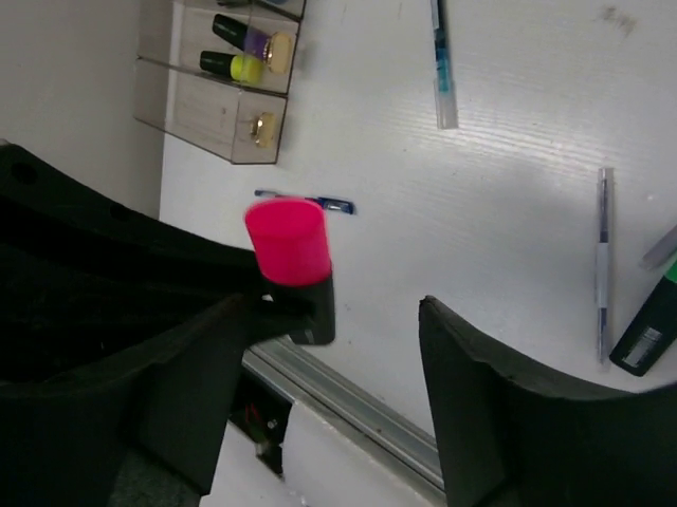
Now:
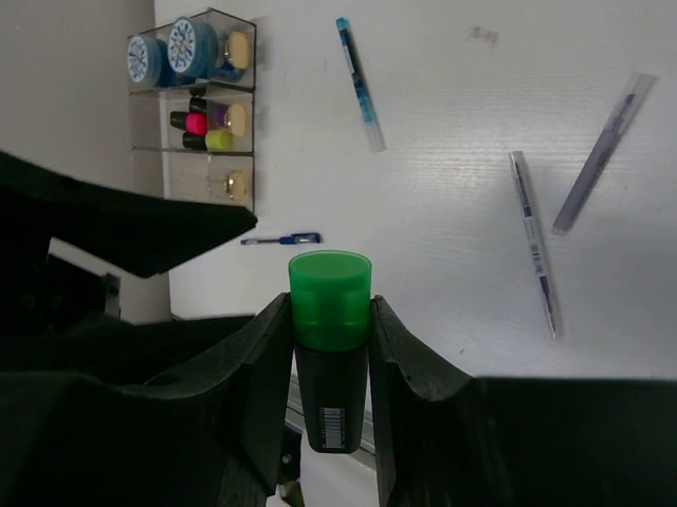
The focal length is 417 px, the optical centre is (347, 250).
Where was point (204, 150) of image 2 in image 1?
[228, 79]
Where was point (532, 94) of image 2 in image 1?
[659, 105]
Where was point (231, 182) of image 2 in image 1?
[259, 124]
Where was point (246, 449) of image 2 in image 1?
on the gripper
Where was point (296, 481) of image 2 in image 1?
[278, 445]
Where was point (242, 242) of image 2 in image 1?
[257, 193]
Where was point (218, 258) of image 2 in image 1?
[223, 203]
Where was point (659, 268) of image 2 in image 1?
out of view
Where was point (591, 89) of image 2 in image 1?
out of view
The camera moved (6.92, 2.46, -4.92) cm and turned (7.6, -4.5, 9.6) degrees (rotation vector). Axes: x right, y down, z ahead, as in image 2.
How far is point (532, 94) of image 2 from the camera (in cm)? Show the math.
In image 1: (659, 105)
Lens distortion: small
With the camera's turn undone = (659, 105) rotated by (-7.6, 4.5, -9.6) degrees = (672, 105)
Shift in x = 672 - 532 = 140 px
Pixels from centre = 672 - 347 = 325 px
Depth = (focal length × move right - pixels from centre × move ahead) / shift = (417 × 6.92 - 325 × (-4.92)) / 140 = (2885.64 - (-1599)) / 140 = 4484.64 / 140 = 32.0 cm
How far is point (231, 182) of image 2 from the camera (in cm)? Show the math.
In image 1: (259, 124)
Lens distortion: small
With the camera's turn undone = (259, 124) rotated by (-7.6, 4.5, -9.6) degrees = (280, 196)
Shift in x = 280 - 231 = 49 px
Pixels from centre = 280 - 347 = -67 px
Depth = (focal length × move right - pixels from centre × move ahead) / shift = (417 × 6.92 - (-67) × (-4.92)) / 49 = (2885.64 - 329.64) / 49 = 2556 / 49 = 52.2 cm
